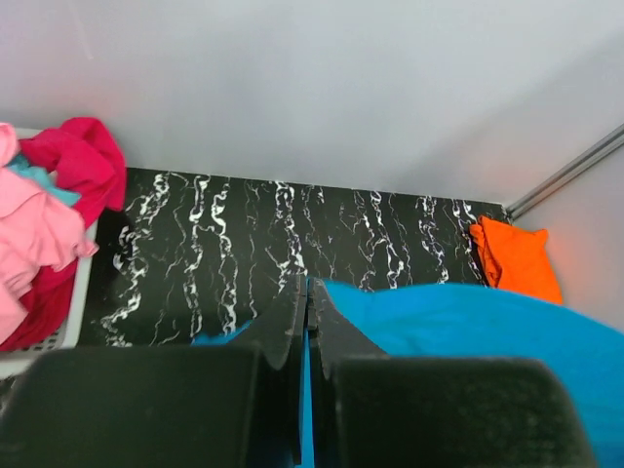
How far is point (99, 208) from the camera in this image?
0.525 meters

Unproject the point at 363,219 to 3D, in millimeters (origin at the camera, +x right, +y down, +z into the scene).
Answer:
(106, -38, 816)

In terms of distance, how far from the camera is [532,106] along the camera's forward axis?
2.238ft

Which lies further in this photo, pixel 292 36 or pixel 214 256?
pixel 214 256

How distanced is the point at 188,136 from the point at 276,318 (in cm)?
61.5

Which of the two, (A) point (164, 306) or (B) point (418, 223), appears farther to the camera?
(B) point (418, 223)

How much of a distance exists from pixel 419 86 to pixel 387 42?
108 millimetres

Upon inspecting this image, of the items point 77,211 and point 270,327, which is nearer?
point 270,327

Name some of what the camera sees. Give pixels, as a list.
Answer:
- blue t-shirt [468,317]

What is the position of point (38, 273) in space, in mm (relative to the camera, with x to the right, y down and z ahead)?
(-366, 48, 501)

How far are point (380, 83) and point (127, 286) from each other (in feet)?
1.679

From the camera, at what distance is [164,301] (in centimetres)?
60.5

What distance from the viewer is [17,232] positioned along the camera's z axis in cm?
48.1

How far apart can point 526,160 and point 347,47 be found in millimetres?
529

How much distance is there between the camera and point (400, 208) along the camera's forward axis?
0.868 meters

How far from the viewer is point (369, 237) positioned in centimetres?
79.8

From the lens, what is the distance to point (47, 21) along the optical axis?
45.0 cm

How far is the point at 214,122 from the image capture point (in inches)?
24.63
